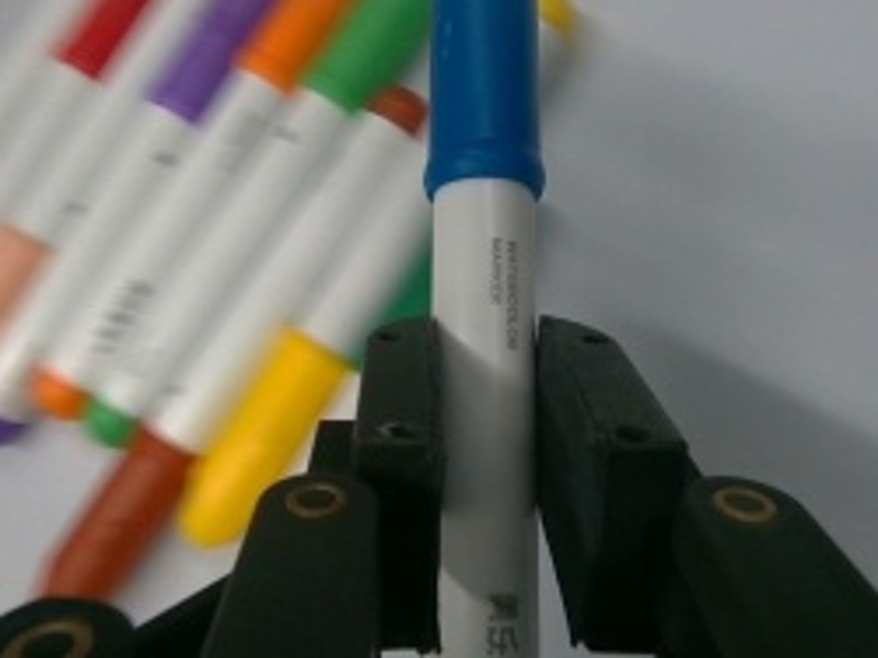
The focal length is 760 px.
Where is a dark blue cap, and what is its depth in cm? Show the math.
Location: (480, 82)
Opposite edges: (432, 48), (537, 51)
Apparent span = sqrt((537 - 432)**2 + (51 - 48)**2) = 105 px
Real span ~ 1.3 cm
Distance from the camera = focal length * real span / apparent span = 760 * 1.3 / 105 = 9.4 cm
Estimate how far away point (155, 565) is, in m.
0.167
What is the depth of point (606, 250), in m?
0.157
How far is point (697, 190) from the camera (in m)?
0.155
